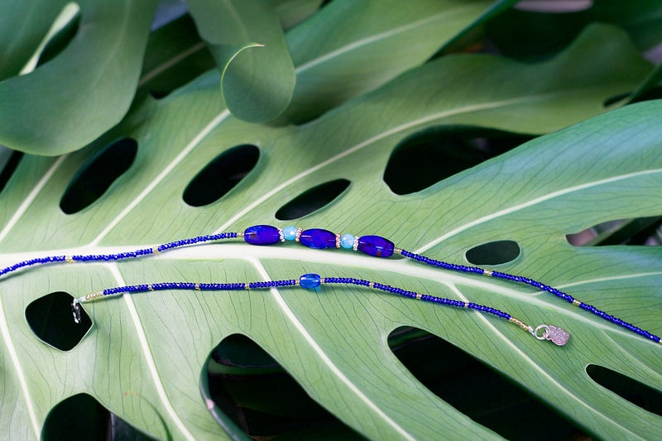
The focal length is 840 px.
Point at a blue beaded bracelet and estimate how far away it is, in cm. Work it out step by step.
Pixel: (315, 281)
Edge pixels: (79, 298), (568, 335)
Apparent size = sqrt((568 - 79)^2 + (335 - 298)^2) = 490 px
True size: about 18.0 cm
Depth = focal length * true size / apparent size = 840 * 18.0 / 490 = 30.9 cm
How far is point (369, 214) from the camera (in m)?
0.33
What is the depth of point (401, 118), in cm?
35.1
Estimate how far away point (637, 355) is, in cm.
29.7
